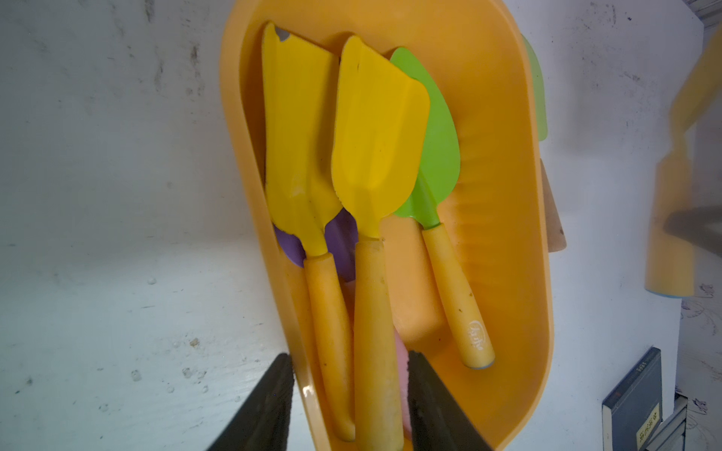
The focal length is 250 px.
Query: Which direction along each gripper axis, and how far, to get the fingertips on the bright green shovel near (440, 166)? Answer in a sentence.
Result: The hand-frame displacement from the fingertips to the bright green shovel near (440, 166) is 2.4 inches to the right, 1.5 inches up and 4.7 inches forward.
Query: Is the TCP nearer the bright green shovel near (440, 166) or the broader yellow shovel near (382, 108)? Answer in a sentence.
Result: It's the broader yellow shovel.
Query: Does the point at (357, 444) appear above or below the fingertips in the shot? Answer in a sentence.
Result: The point at (357, 444) appears below the fingertips in the shot.
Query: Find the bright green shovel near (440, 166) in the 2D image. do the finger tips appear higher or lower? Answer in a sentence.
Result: In the 2D image, the finger tips appear lower than the bright green shovel near (440, 166).
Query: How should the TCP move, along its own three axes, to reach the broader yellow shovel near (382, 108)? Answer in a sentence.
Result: Move the gripper 0.6 inches to the right, 3.1 inches up and 3.5 inches forward.
